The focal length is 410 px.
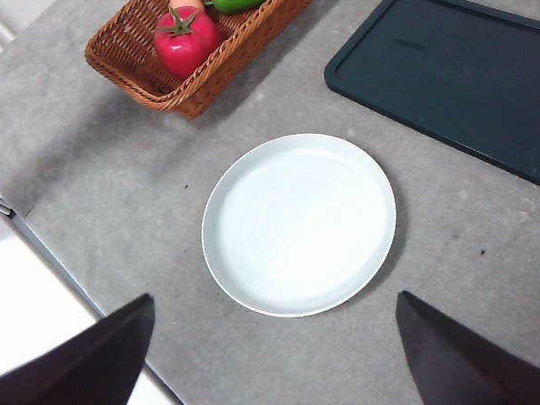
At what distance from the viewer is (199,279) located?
403 mm

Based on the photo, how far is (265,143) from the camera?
42.9 cm

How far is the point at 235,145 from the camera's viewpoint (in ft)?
1.52

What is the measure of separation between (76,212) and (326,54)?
0.35 metres

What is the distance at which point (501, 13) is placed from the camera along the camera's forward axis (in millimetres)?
428

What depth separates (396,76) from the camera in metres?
0.43

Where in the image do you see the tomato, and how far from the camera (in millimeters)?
(186, 40), 472 millimeters

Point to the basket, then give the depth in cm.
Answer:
[205, 76], 44.2 cm

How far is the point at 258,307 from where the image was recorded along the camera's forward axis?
359 mm

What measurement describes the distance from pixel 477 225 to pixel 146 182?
1.141 feet

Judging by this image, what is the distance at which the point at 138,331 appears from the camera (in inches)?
4.31

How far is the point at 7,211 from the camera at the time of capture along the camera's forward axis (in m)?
0.53

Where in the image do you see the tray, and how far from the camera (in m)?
[459,76], 0.412 m

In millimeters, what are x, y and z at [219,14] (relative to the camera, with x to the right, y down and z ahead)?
(-68, -253, 557)

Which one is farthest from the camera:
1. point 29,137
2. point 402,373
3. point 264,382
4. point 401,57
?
point 29,137

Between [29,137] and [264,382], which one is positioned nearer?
[264,382]

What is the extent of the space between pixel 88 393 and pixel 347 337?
281 mm

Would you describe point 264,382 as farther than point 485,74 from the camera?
No

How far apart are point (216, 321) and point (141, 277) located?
10.0cm

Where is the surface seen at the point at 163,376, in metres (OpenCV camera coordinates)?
(-0.096, 0.157, 0.371)
